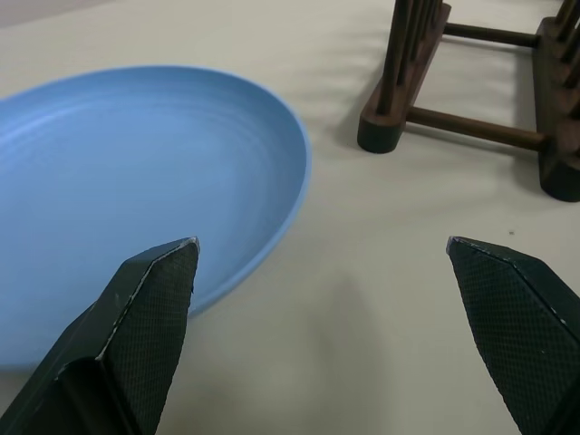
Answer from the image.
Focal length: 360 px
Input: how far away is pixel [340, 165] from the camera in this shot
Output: I'd say 20.8 cm.
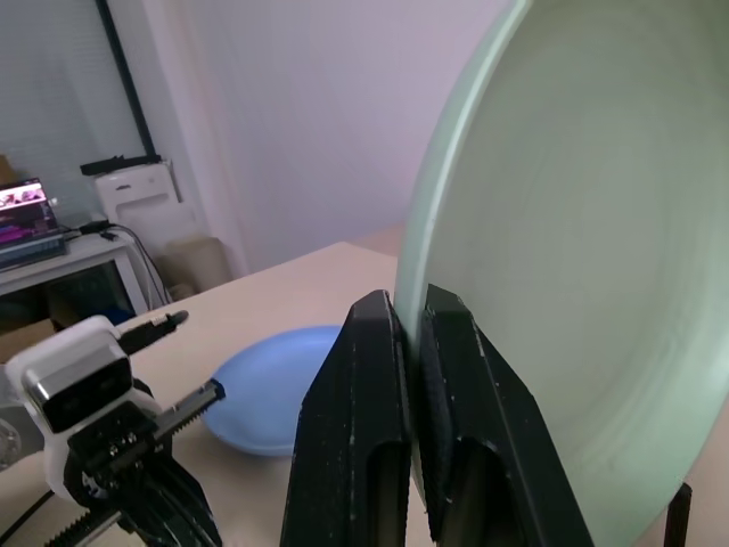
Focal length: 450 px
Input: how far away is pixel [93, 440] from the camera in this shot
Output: I'd say 22.4 cm.
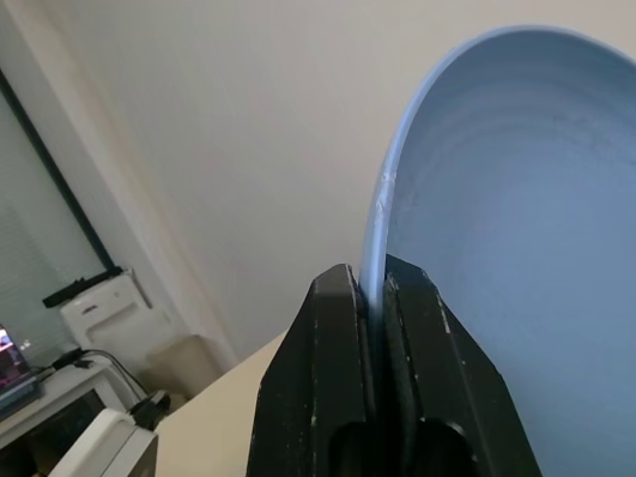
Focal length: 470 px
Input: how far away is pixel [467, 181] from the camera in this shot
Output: I'd say 13.7 cm.
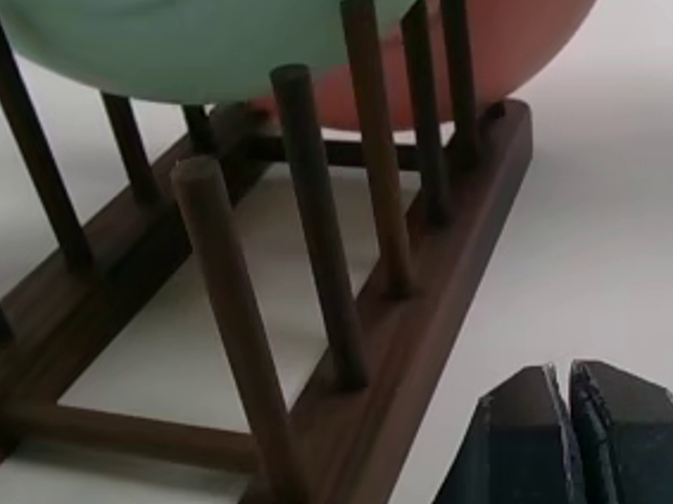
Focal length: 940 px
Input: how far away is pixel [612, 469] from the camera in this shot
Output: I'd say 7.2 cm.
